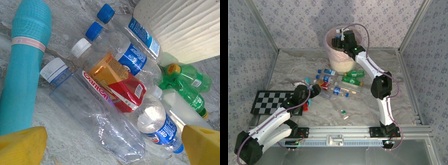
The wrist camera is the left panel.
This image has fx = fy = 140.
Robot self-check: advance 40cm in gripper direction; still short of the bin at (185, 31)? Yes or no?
no
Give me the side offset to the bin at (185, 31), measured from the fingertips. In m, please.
right 0.138m
